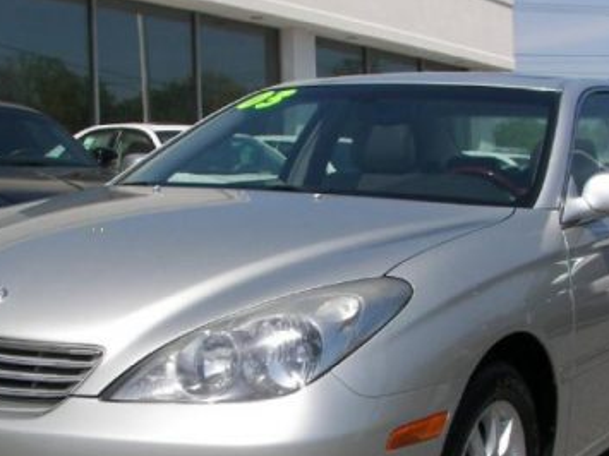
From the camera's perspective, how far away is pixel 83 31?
653 inches

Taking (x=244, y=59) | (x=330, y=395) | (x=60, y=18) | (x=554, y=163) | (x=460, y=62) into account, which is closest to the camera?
(x=330, y=395)

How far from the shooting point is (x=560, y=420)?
3.32 metres

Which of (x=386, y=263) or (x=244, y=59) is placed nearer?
(x=386, y=263)

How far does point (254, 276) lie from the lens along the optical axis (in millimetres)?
2742

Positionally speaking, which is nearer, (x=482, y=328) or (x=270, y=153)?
(x=482, y=328)

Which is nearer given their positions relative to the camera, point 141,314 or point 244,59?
point 141,314

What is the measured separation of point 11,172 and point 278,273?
16.3 ft

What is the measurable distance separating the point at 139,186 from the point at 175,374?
1.74 m

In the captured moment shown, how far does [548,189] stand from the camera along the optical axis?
3538 millimetres

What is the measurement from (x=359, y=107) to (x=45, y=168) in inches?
159

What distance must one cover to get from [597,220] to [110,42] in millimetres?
14269

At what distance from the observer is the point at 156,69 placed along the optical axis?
59.1 ft

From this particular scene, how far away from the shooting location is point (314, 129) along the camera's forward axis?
415cm

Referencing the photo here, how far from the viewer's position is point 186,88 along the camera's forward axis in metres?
18.7

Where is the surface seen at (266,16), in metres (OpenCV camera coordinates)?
(-0.66, -3.67, 19.49)

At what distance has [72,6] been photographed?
645 inches

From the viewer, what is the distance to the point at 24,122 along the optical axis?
27.1ft

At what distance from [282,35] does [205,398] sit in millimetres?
18754

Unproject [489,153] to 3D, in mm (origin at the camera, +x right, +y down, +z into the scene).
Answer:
(635, -255, 3835)

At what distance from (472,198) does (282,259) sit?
950 millimetres

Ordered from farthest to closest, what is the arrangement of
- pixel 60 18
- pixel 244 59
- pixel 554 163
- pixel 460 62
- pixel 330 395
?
pixel 460 62, pixel 244 59, pixel 60 18, pixel 554 163, pixel 330 395

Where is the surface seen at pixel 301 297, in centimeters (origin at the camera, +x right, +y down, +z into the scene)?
(-1, 17, 265)
